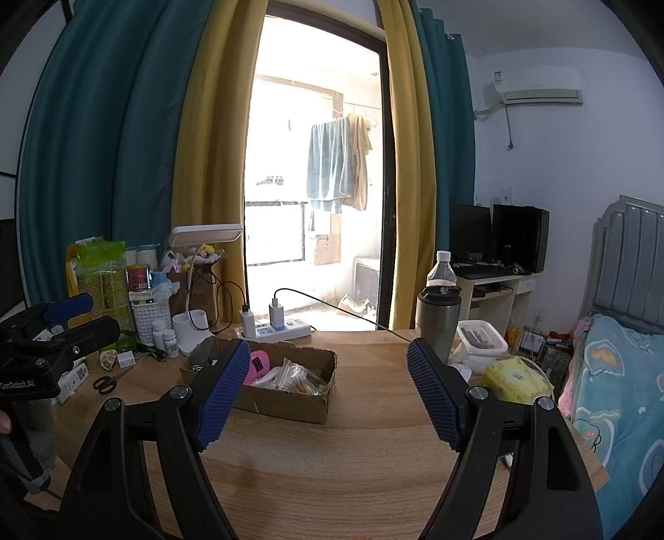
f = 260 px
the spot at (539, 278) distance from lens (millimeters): 1501
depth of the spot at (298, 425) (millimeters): 342
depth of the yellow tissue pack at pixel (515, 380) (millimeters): 320
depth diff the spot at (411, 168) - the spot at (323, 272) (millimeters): -1212
